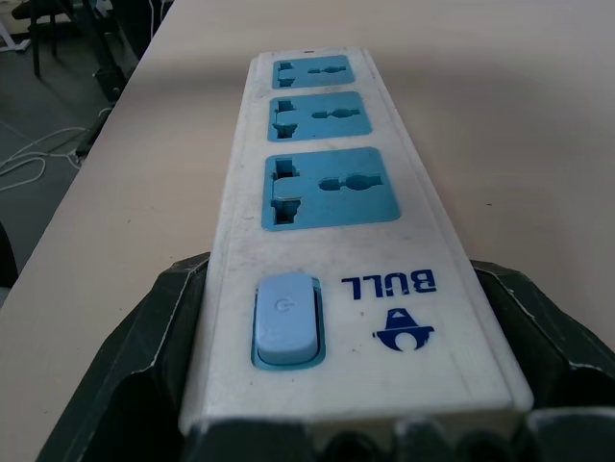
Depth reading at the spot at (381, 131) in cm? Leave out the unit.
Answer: 11.3
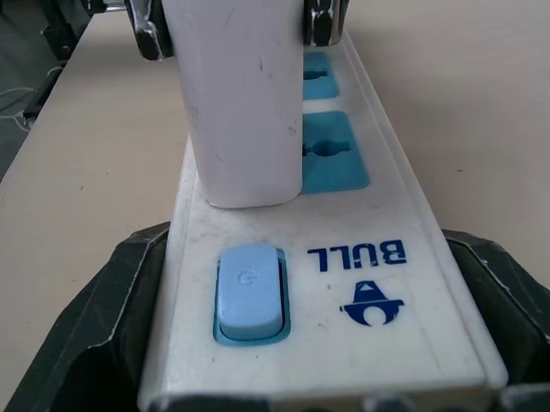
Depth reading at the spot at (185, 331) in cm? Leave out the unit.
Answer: 6.6
